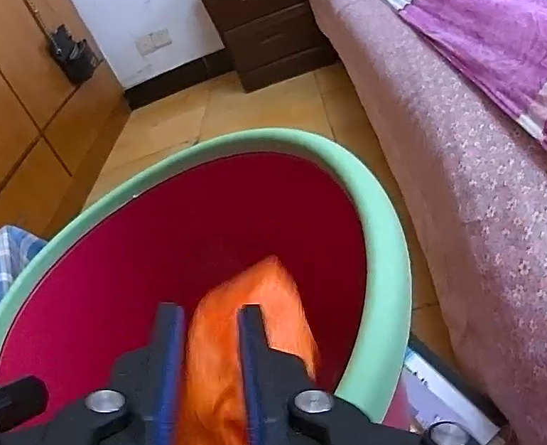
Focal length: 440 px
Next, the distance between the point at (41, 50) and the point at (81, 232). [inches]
61.6
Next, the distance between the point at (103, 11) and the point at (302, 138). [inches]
81.2
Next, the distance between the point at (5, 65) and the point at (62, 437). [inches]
62.4
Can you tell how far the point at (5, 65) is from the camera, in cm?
124.5
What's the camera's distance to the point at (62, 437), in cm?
6.2
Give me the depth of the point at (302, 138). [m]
0.227
